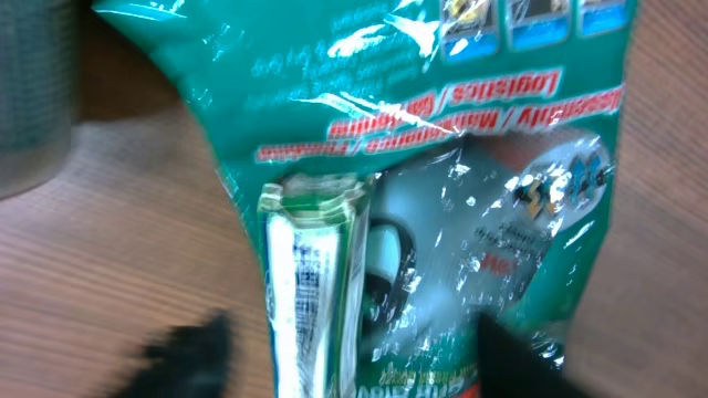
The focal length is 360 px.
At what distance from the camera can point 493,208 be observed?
0.12m

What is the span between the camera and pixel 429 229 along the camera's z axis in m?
0.13

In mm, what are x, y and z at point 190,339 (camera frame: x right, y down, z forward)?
(-35, 30, 75)

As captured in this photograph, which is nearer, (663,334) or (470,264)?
(470,264)

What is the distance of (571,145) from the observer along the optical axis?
11.4cm

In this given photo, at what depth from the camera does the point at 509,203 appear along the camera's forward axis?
0.402 ft

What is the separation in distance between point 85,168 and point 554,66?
0.518 ft

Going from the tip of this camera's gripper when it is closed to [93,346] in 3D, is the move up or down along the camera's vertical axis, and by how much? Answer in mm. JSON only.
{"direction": "down", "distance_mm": 36}

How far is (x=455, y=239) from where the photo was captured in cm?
12.7

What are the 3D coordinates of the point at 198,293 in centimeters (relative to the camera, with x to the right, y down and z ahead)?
(-6.9, 4.1, 15.8)

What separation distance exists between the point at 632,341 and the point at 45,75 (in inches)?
11.04

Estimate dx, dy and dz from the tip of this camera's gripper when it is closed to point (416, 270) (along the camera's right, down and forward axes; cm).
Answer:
(2.3, -0.8, 3.5)

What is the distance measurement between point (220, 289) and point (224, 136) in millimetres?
80

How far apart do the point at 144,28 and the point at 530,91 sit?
10.6 centimetres

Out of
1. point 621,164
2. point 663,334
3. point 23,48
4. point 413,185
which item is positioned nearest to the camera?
point 23,48

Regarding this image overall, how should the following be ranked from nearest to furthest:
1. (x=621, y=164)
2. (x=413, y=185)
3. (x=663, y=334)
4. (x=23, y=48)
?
1. (x=23, y=48)
2. (x=413, y=185)
3. (x=621, y=164)
4. (x=663, y=334)

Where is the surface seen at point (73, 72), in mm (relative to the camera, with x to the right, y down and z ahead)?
(-89, -40, 112)

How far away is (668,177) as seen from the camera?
154mm

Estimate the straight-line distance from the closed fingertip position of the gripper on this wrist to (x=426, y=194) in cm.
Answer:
5.1

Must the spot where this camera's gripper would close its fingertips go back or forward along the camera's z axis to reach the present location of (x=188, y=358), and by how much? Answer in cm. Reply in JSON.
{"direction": "back", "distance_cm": 2.3}

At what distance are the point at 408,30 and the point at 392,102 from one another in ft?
0.07

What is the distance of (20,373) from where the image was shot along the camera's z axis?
171 millimetres

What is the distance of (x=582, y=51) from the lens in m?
0.10

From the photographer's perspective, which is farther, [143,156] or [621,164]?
[621,164]

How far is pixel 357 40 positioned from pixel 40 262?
0.500 ft

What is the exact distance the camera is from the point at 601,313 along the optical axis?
0.19 m
